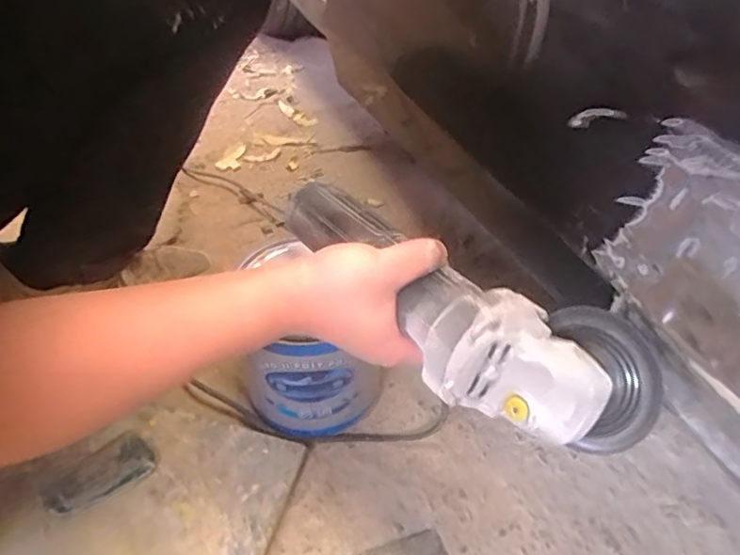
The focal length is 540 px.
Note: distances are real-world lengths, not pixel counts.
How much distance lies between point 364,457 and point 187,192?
584 mm

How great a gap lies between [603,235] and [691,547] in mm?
402

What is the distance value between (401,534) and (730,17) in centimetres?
48.3

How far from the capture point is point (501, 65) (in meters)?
0.381

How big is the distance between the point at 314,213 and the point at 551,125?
0.602ft

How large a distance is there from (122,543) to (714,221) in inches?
20.51

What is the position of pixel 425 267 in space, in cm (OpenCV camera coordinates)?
(3.5, -0.6, 34.1)

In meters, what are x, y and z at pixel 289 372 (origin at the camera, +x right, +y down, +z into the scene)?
(-0.077, 0.092, 0.518)

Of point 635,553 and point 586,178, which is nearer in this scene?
point 586,178

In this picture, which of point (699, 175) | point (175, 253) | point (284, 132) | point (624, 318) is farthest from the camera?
point (284, 132)

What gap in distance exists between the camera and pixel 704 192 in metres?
0.272

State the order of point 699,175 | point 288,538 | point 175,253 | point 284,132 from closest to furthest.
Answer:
1. point 699,175
2. point 288,538
3. point 175,253
4. point 284,132

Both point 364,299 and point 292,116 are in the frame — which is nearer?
point 364,299

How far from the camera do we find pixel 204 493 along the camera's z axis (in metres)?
0.524

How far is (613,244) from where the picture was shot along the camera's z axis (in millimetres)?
331

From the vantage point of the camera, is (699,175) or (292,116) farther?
(292,116)

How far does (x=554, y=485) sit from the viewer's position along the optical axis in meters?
0.570

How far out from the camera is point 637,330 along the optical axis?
0.327 m

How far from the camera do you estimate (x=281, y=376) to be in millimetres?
525

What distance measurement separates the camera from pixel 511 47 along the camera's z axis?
36.4 cm

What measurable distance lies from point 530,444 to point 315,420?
0.238m

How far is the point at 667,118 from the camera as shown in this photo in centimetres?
27.5

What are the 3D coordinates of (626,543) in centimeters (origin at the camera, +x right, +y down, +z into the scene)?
(25.4, 26.3, 53.4)
